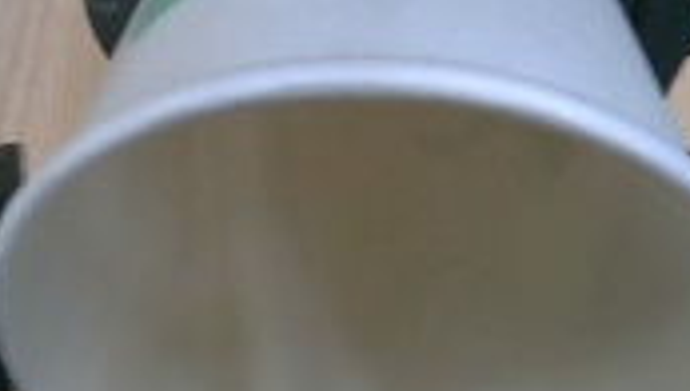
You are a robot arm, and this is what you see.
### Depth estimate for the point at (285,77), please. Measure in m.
Close to 0.052m.

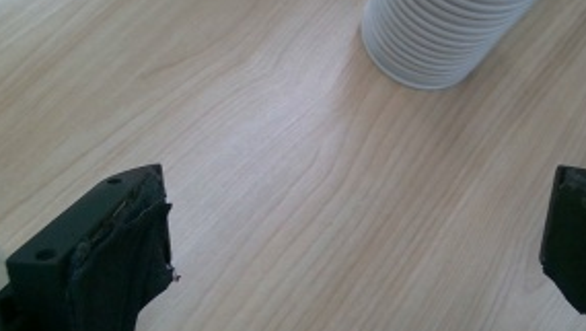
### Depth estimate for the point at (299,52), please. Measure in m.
Close to 0.256m.

